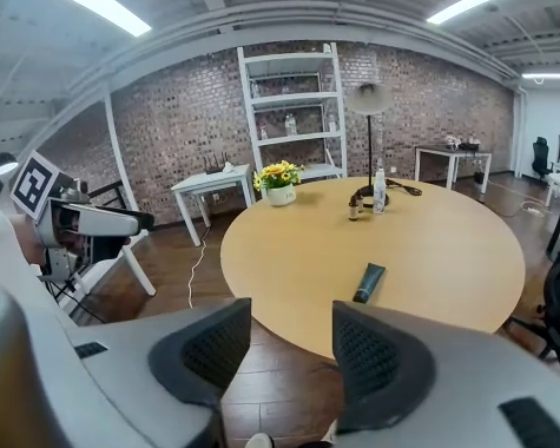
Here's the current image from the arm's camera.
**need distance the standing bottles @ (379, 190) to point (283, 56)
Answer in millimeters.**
1791

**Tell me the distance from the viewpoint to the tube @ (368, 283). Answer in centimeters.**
29.4

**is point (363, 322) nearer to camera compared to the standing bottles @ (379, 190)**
Yes.

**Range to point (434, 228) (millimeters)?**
419

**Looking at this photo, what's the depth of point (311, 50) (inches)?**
69.3

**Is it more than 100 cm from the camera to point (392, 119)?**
Yes.

